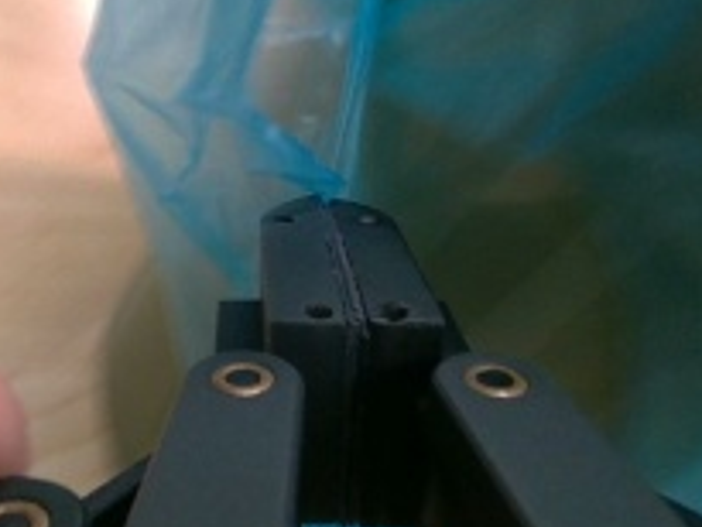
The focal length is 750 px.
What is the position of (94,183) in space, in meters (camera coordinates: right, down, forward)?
(-0.084, -0.026, 0.232)

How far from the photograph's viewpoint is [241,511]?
2.19 inches

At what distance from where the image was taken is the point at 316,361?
0.079m

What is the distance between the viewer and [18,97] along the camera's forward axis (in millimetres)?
238

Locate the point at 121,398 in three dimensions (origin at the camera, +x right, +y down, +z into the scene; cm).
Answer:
(-5.7, 3.3, 18.0)

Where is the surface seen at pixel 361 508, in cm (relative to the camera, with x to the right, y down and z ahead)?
(0.1, 2.7, 8.3)

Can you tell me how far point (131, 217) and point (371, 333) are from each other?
172 mm

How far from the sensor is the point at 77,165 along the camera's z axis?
0.234 m

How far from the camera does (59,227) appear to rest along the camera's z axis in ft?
0.679

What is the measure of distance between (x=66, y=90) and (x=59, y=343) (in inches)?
4.83

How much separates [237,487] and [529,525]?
0.071 feet

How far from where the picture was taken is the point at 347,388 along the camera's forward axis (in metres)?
0.080

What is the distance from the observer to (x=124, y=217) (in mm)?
231

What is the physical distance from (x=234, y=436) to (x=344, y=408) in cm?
2.0

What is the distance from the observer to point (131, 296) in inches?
8.18

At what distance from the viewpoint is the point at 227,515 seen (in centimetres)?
5.5
